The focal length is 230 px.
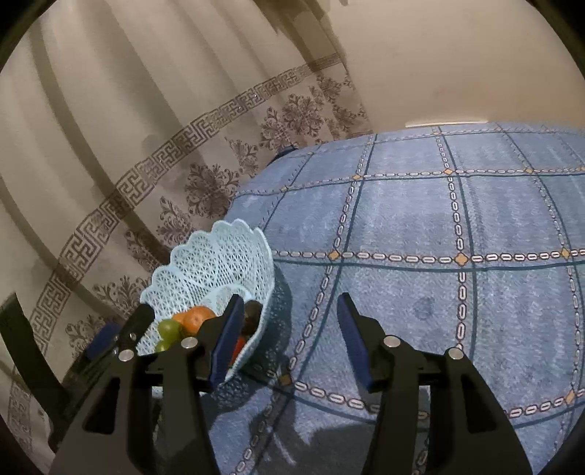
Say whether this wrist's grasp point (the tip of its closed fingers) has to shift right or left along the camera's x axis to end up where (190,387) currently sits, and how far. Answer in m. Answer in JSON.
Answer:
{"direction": "left", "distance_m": 0.032}

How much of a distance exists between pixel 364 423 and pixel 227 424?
0.12 metres

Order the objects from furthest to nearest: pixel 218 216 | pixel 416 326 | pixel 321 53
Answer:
pixel 321 53 → pixel 218 216 → pixel 416 326

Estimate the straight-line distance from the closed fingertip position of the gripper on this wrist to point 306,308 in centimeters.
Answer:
7.7

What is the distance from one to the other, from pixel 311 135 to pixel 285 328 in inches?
22.71

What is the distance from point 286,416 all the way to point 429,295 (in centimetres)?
14.9

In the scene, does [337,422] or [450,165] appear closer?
[337,422]

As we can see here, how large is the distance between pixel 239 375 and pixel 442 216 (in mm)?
251

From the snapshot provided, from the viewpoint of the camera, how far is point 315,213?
0.28m

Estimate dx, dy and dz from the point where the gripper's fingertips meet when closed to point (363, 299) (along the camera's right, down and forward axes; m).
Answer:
(0.060, 0.013, 0.050)

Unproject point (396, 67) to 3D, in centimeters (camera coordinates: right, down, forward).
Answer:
(43.5, -71.5, 64.2)

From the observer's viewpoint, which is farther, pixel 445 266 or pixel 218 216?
pixel 218 216

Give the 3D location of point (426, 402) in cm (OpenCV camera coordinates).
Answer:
(9.1, 10.9, 10.1)

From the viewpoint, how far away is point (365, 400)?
0.12 meters

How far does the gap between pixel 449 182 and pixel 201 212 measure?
44.2cm

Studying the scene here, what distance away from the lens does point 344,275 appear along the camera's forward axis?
204mm

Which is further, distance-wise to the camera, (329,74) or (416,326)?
(329,74)

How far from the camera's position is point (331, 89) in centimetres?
79.5

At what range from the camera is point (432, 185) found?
0.22 m

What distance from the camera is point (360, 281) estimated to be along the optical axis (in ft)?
0.63

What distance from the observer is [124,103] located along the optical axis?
25.5 centimetres

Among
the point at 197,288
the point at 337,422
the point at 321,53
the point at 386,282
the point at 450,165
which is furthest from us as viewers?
the point at 321,53

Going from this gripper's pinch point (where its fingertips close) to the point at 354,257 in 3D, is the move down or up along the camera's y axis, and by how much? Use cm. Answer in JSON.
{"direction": "up", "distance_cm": 2.0}

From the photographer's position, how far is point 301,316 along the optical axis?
19.8cm

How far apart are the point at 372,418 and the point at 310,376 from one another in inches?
2.39

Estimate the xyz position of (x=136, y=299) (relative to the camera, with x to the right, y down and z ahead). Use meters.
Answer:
(-0.225, 0.084, 0.264)

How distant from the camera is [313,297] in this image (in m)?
0.21
